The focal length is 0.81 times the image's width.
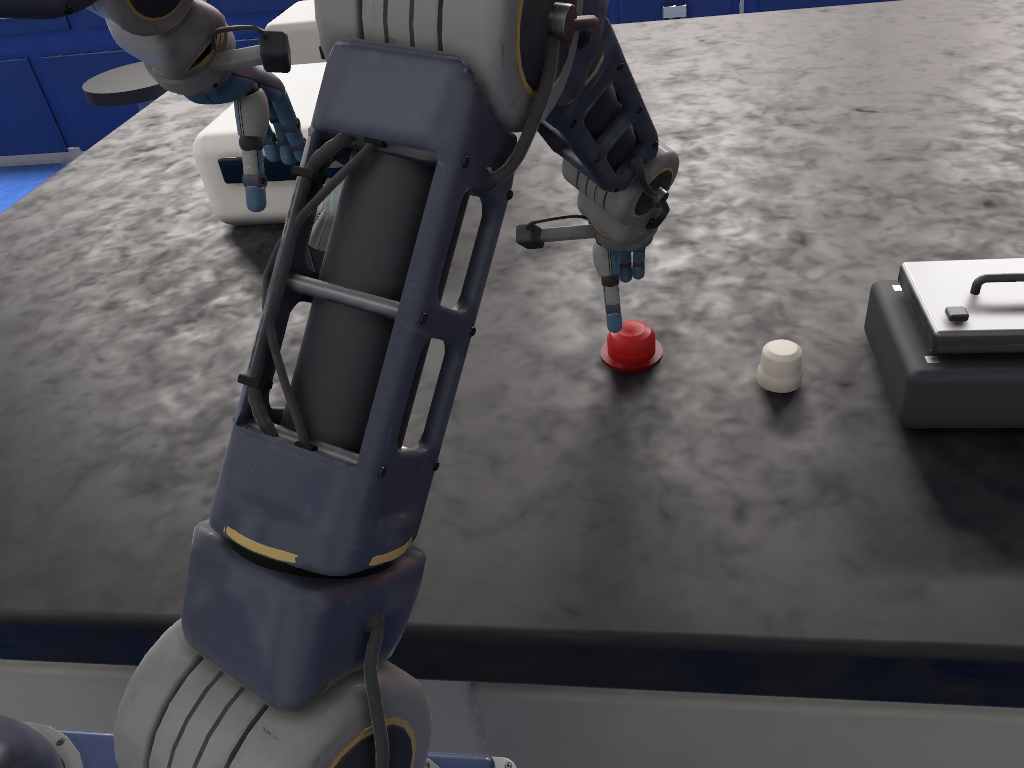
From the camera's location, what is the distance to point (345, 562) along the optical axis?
35.4cm

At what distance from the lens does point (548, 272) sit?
108.3 cm

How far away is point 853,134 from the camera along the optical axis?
1328mm

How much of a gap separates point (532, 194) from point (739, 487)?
68.5 cm

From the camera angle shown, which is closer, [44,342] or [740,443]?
[740,443]

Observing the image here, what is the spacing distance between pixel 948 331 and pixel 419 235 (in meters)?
0.564

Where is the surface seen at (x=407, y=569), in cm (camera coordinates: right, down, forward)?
(-4.9, 8.7, 39.2)

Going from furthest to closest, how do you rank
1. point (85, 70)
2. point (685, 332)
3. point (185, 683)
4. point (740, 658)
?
point (85, 70) > point (685, 332) > point (740, 658) > point (185, 683)

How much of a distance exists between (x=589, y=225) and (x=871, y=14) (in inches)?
57.63

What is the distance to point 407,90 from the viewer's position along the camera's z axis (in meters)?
0.347

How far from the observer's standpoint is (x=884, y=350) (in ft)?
2.659

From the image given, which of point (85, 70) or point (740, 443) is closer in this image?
point (740, 443)

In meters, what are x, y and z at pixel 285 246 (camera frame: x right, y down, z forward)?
(-0.100, -0.061, 0.368)

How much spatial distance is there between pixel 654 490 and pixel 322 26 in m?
0.505

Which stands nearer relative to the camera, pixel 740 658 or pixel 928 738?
pixel 740 658

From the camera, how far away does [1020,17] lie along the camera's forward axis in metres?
1.708

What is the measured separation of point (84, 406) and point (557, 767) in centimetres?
65.3

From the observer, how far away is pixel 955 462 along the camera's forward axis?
2.408 feet

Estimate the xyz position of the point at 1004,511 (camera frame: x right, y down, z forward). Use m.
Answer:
(0.404, 0.105, 0.684)

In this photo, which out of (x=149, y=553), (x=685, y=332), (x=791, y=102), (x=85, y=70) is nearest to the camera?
(x=149, y=553)

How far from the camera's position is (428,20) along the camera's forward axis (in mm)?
340

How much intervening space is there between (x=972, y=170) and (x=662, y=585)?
87.6 cm

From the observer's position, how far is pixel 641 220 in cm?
71.2
